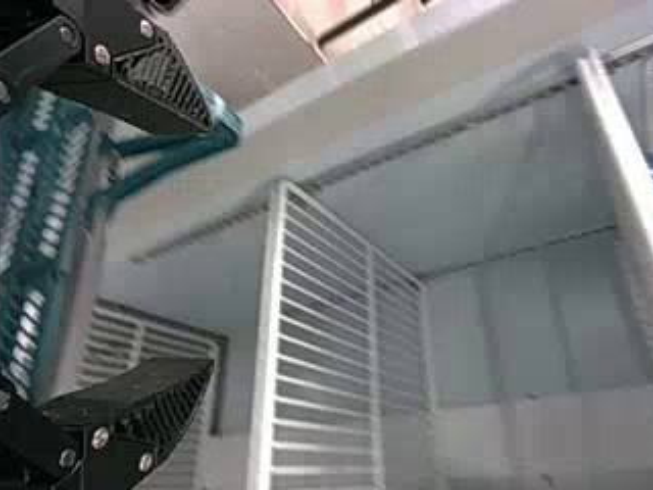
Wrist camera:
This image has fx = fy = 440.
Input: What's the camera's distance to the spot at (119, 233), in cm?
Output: 55.2 centimetres
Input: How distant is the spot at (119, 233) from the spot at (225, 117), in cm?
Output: 41.5 centimetres
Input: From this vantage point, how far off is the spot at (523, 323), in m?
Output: 0.585 metres
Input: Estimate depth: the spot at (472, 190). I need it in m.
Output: 0.472 metres
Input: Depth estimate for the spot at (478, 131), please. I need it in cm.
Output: 39.0 centimetres
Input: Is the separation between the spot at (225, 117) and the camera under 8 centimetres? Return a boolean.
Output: false
